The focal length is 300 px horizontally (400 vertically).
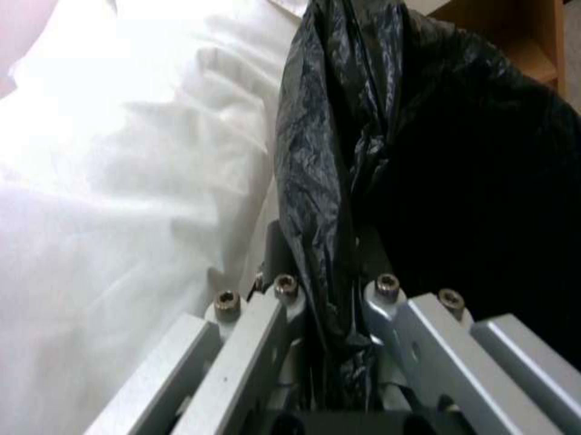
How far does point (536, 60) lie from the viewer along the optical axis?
2.256ft

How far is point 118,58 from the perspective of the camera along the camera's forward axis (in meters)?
0.25

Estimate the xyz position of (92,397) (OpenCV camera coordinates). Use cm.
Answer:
(-10.2, 7.1, 15.2)

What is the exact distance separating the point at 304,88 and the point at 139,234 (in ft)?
0.45

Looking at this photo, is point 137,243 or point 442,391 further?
point 137,243

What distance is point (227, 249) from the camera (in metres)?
0.24

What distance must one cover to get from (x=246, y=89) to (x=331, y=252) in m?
0.28

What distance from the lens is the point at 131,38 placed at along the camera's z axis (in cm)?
27.6

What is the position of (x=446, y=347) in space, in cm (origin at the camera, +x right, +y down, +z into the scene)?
(3.9, 2.4, 7.1)

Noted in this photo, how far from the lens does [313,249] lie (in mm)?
102

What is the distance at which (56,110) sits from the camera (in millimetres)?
199

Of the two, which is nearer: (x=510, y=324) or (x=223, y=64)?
(x=510, y=324)

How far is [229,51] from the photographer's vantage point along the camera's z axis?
1.129 ft

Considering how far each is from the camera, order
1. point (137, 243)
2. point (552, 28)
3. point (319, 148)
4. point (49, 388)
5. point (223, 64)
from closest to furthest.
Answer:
point (319, 148), point (49, 388), point (137, 243), point (223, 64), point (552, 28)

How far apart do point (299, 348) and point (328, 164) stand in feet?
0.16

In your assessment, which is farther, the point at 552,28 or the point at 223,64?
the point at 552,28

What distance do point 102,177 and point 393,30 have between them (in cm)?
18.4

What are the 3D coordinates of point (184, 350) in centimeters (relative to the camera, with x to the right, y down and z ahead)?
(-2.6, 2.6, 7.5)

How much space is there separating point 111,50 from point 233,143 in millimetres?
121

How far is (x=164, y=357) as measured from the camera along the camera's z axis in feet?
0.24

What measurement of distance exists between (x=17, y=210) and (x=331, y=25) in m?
0.18

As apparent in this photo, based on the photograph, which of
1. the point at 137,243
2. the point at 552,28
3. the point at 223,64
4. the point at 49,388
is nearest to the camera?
the point at 49,388

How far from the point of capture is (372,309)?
9.3 cm
